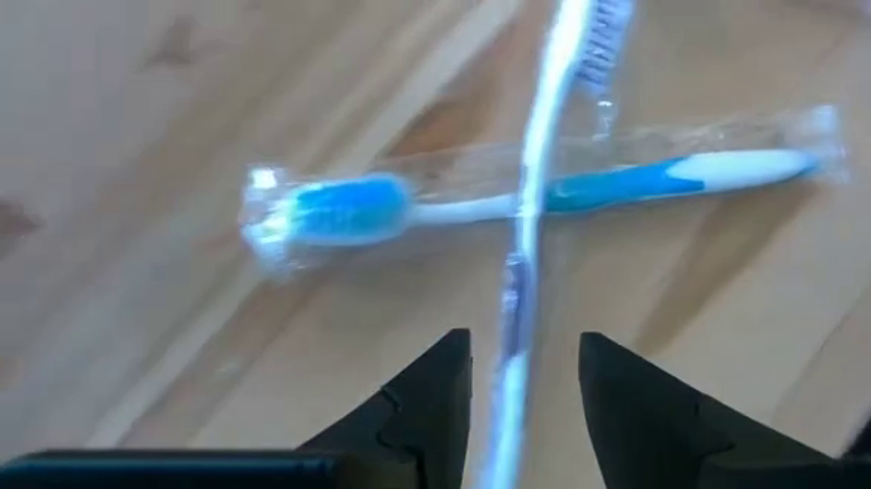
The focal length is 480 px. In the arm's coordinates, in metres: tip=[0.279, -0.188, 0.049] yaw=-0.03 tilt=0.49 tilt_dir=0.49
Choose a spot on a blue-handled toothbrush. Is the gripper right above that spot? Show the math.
Blue-handled toothbrush: at (596, 189)
Where the gripper would land: (460, 323)
Error right in the picture ≈ 0.041 m
Error up in the picture ≈ 0.040 m
Picture right, in the arm's axes = (cos(yaw), sin(yaw)) = (cos(-0.03), sin(-0.03)) = (1.000, -0.030)
Picture up, in the arm's axes = (-sin(yaw), cos(yaw)) = (0.030, 1.000)
Move = error right · picture right + error up · picture up = 0.041 · (1.000, -0.030) + 0.040 · (0.030, 1.000) = (0.042, 0.039) m
New position = tip + move = (0.279, -0.188) + (0.042, 0.039) = (0.321, -0.149) m
Length of the move = √(0.042² + 0.039²) = 0.057 m
Lined up (within 0.02 m)? 0.057 ≥ 0.02, so no
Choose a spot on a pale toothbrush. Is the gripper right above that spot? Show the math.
Pale toothbrush: at (519, 254)
Where the gripper would land: (460, 323)
Error right in the picture ≈ 0.018 m
Error up in the picture ≈ 0.021 m
Picture right, in the arm's axes = (cos(yaw), sin(yaw)) = (cos(-0.03), sin(-0.03)) = (1.000, -0.030)
Picture up, in the arm's axes = (-sin(yaw), cos(yaw)) = (0.030, 1.000)
Move = error right · picture right + error up · picture up = 0.018 · (1.000, -0.030) + 0.021 · (0.030, 1.000) = (0.019, 0.020) m
New position = tip + move = (0.279, -0.188) + (0.019, 0.020) = (0.298, -0.168) m
Length of the move = √(0.019² + 0.020²) = 0.028 m
Lined up (within 0.02 m)? 0.028 ≥ 0.02, so no
